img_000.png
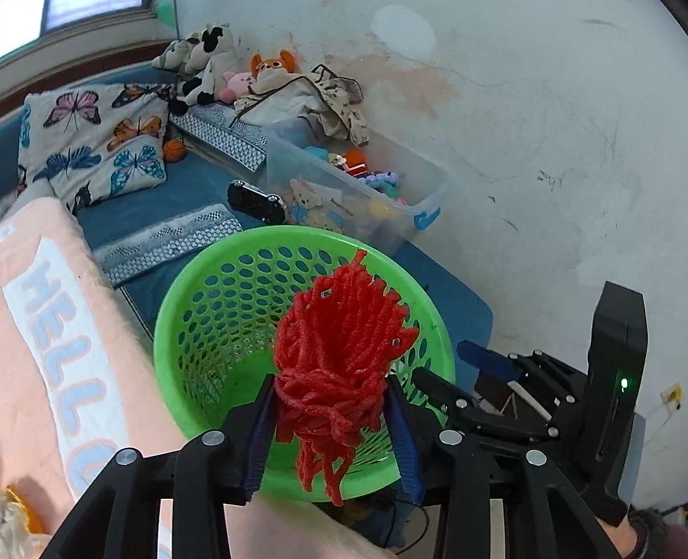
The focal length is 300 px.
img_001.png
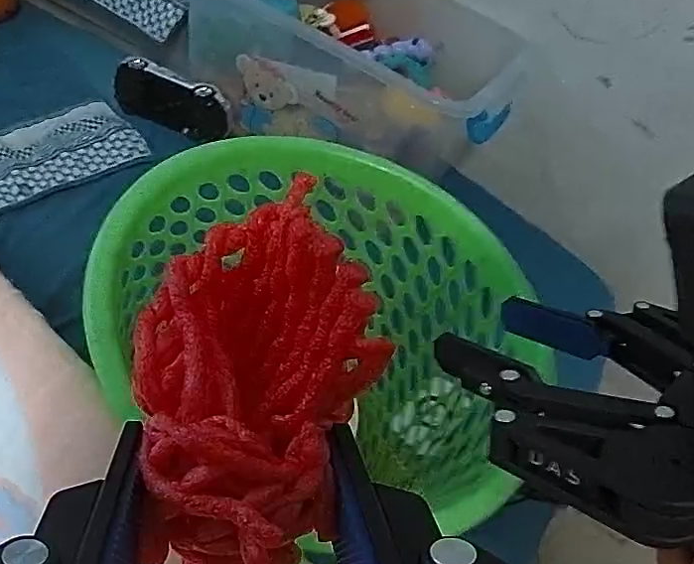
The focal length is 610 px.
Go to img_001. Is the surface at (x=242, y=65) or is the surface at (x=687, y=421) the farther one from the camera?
surface at (x=242, y=65)

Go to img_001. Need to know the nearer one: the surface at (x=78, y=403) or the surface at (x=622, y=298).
surface at (x=78, y=403)

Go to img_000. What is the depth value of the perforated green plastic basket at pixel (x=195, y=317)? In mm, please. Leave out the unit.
257

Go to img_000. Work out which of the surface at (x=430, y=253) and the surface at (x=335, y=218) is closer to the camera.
surface at (x=335, y=218)

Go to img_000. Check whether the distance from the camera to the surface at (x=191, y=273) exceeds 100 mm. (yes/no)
Yes

